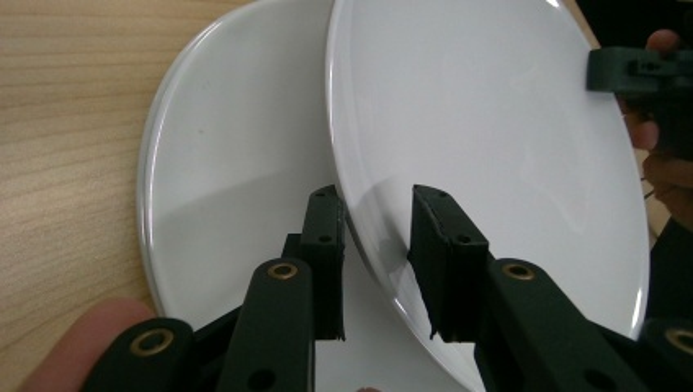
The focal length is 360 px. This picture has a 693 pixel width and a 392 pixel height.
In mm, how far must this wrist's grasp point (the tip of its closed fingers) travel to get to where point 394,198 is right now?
13

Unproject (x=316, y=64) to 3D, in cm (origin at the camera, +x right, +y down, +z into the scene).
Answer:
(-1.3, -5.8, 15.7)

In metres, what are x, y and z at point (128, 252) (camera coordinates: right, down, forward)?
(-0.065, 0.017, 0.105)

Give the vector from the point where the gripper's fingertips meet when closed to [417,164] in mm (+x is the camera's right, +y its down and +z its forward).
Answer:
(19, -20, 28)

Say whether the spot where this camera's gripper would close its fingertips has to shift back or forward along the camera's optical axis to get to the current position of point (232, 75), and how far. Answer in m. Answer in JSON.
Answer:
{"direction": "forward", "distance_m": 0.019}

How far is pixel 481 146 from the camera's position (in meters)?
0.17

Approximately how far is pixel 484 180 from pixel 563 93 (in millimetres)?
84

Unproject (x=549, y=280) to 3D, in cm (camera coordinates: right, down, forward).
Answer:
(3.9, 1.6, 6.7)

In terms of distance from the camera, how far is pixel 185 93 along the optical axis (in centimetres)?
12.2

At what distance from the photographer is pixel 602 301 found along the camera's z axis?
18.2cm

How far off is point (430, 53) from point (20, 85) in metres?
0.15

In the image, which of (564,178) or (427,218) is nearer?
(427,218)

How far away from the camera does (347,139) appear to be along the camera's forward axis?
0.10m

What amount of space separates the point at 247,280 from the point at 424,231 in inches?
2.38

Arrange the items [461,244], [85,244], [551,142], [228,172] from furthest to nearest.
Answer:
[551,142]
[228,172]
[85,244]
[461,244]

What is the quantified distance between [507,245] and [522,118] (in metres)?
0.07

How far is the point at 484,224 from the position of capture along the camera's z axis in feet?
0.54

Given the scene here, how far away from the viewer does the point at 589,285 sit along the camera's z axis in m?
0.18

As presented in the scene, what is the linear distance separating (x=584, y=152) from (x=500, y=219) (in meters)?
0.08

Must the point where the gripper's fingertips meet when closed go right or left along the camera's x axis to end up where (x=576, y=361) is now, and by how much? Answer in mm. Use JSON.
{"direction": "right", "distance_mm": 22}

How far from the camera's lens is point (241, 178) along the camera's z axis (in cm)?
12.7

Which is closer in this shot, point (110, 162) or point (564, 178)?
point (110, 162)

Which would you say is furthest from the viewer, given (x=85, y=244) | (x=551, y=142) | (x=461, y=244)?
(x=551, y=142)

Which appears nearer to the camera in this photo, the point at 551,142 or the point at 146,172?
the point at 146,172

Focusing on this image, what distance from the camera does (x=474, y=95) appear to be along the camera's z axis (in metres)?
0.17

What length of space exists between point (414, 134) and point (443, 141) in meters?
0.02

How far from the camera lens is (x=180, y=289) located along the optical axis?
10.8cm
